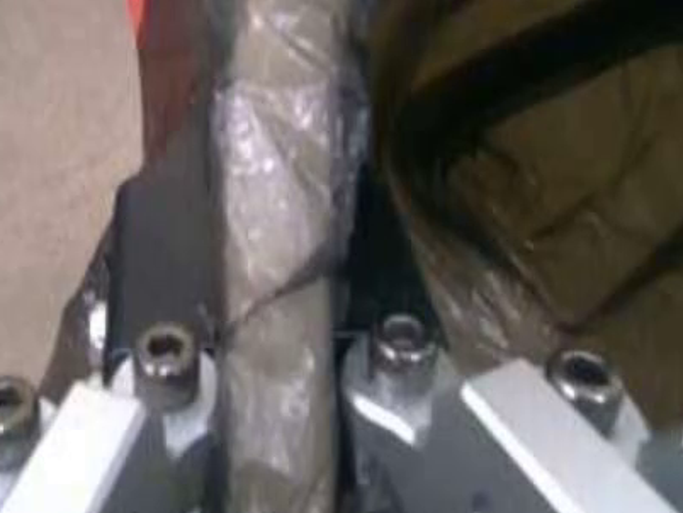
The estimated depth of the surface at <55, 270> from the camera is twenty-three inches.
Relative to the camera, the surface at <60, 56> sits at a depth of twenty-seven inches.
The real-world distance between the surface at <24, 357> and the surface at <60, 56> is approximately nine inches.
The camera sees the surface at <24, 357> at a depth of twenty-two inches.
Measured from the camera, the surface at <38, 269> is twenty-three inches away.
